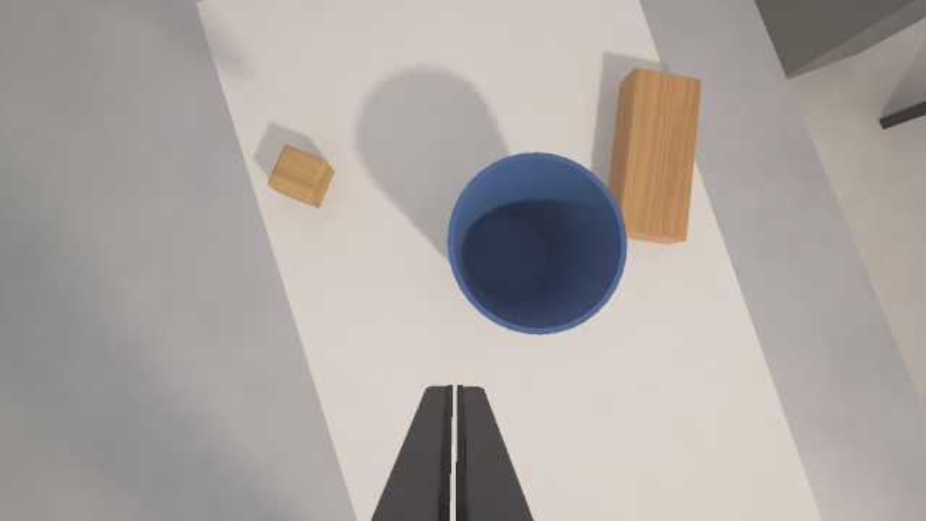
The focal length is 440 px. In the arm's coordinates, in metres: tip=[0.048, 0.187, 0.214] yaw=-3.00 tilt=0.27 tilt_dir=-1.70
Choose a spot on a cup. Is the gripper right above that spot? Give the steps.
Cup: pixel (537, 243)
Where the gripper would land: (436, 330)
Gap right in the image ≈ 0.068 m
Gap up in the image ≈ 0.060 m
Image right, in the arm's axes = (cos(yaw), sin(yaw)) = (cos(-3.00), sin(-3.00)) = (-0.990, -0.141)
Image up, in the arm's axes = (-sin(yaw), cos(yaw)) = (0.141, -0.990)
Move = gap right × image right + gap up × image up = 0.068 × (-0.990, -0.141) + 0.060 × (0.141, -0.990) = (-0.059, -0.069) m
Target = tip + move = (0.048, 0.187) + (-0.059, -0.069) = (-0.011, 0.118) m
Distance to move = √((-0.059)² + (-0.069)²) = 0.091 m
Lined up (within 0.02 m)? 0.091 ≥ 0.02, so no
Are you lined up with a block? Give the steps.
Block: pixel (654, 154)
Where the gripper would land: (436, 330)
Gap right in the image ≈ 0.140 m
Gap up in the image ≈ 0.119 m
Image right, in the arm's axes = (cos(yaw), sin(yaw)) = (cos(-3.00), sin(-3.00)) = (-0.990, -0.141)
Image up, in the arm's axes = (-sin(yaw), cos(yaw)) = (0.141, -0.990)
Move = gap right × image right + gap up × image up = 0.140 × (-0.990, -0.141) + 0.119 × (0.141, -0.990) = (-0.122, -0.138) m
Target = tip + move = (0.048, 0.187) + (-0.122, -0.138) = (-0.074, 0.049) m
Distance to move = √((-0.122)² + (-0.138)²) = 0.184 m
Lined up (within 0.02 m)? 0.184 ≥ 0.02, so no
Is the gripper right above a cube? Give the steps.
Cube: pixel (301, 175)
Where the gripper would land: (436, 330)
Gap right in the image ≈ -0.083 m
Gap up in the image ≈ 0.095 m
Image right, in the arm's axes = (cos(yaw), sin(yaw)) = (cos(-3.00), sin(-3.00)) = (-0.990, -0.141)
Image up, in the arm's axes = (-sin(yaw), cos(yaw)) = (0.141, -0.990)
Move = gap right × image right + gap up × image up = -0.083 × (-0.990, -0.141) + 0.095 × (0.141, -0.990) = (0.096, -0.082) m
Target = tip + move = (0.048, 0.187) + (0.096, -0.082) = (0.144, 0.105) m
Distance to move = √(0.096² + (-0.082)²) = 0.126 m
Lined up (within 0.02 m)? 0.126 ≥ 0.02, so no
